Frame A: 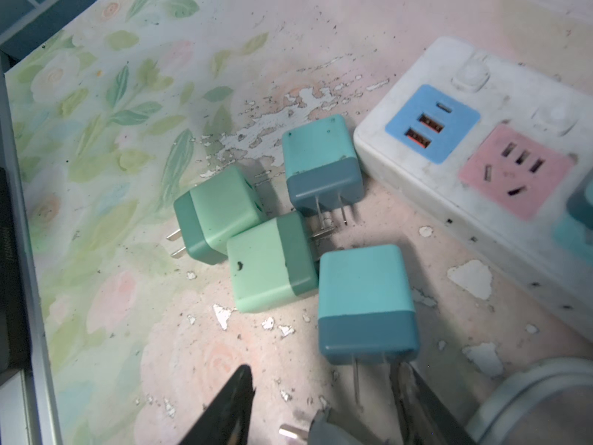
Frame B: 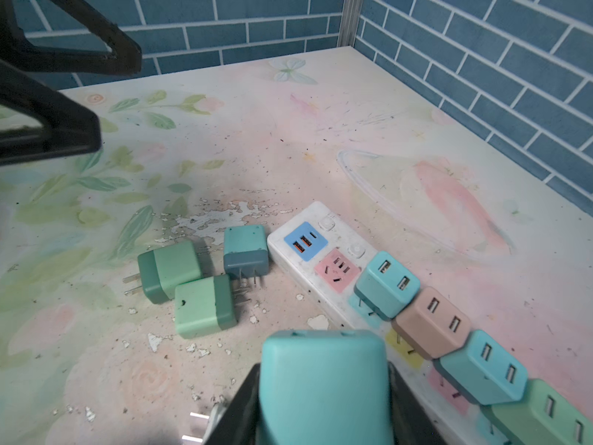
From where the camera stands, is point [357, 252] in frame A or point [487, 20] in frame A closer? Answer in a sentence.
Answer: Between point [357, 252] in frame A and point [487, 20] in frame A, the one more in the foreground is point [357, 252] in frame A.
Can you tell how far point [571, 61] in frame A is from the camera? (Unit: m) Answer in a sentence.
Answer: Measured from the camera, point [571, 61] in frame A is 0.141 m away.
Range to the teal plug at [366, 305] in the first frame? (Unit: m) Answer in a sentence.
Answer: The teal plug at [366, 305] in the first frame appears at a camera distance of 0.104 m.
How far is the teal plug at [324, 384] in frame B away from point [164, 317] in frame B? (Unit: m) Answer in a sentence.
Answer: The Euclidean distance from the teal plug at [324, 384] in frame B to point [164, 317] in frame B measures 0.211 m.
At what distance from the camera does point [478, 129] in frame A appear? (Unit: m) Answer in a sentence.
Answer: Point [478, 129] in frame A has a depth from the camera of 0.114 m.
